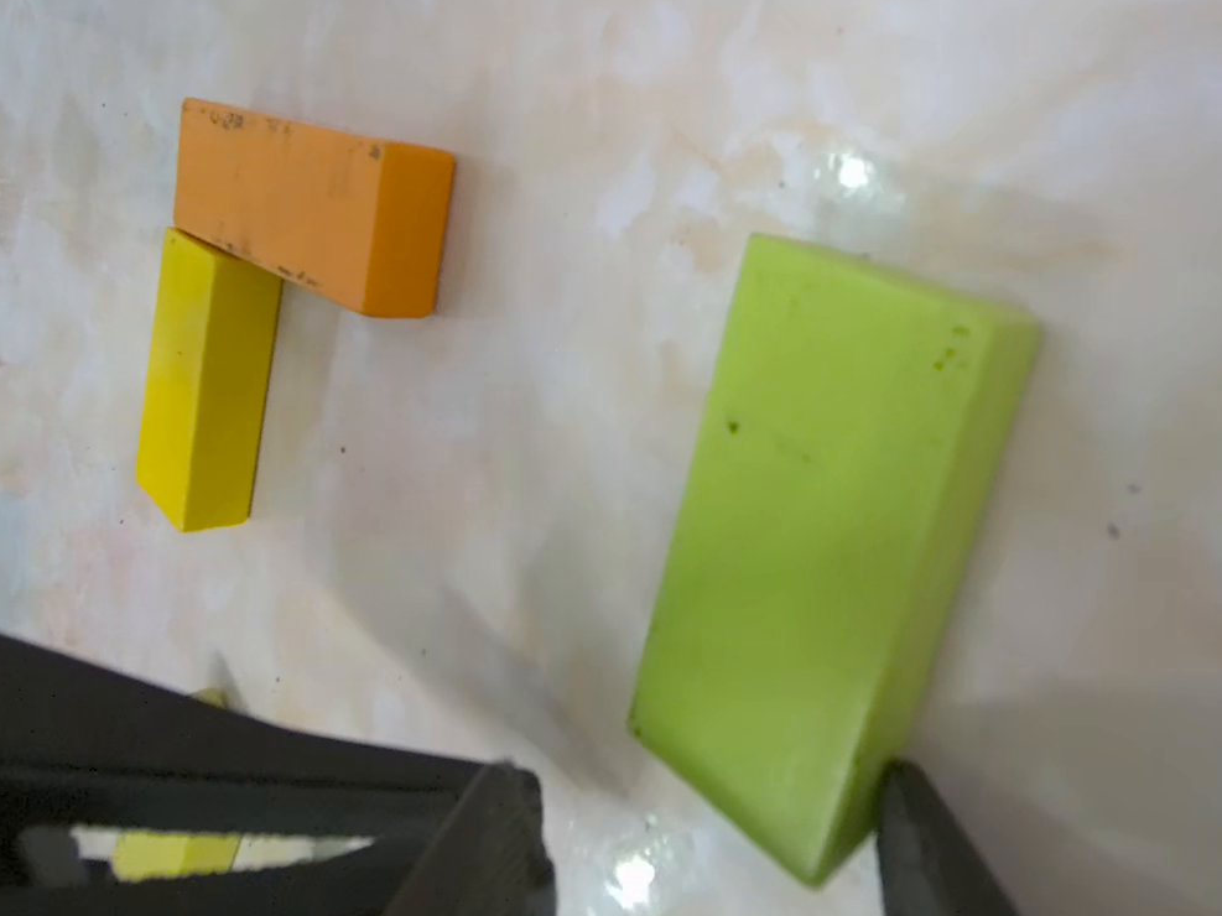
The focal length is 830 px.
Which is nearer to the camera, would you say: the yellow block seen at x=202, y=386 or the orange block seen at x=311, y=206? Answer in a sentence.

Looking at the yellow block seen at x=202, y=386 and the orange block seen at x=311, y=206, the camera sits closer to the orange block.

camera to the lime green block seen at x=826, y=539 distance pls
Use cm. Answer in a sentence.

The range from the camera to the lime green block seen at x=826, y=539 is 8.6 centimeters.

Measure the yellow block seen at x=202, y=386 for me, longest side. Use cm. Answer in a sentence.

In real life, the yellow block seen at x=202, y=386 is about 6.0 centimeters long.

